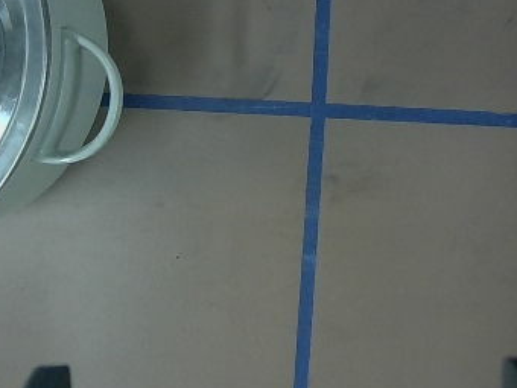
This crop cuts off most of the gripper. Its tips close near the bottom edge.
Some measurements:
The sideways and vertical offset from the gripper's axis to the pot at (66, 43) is 10 centimeters to the left and 8 centimeters up.
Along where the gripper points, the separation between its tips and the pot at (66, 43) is 21 centimeters.
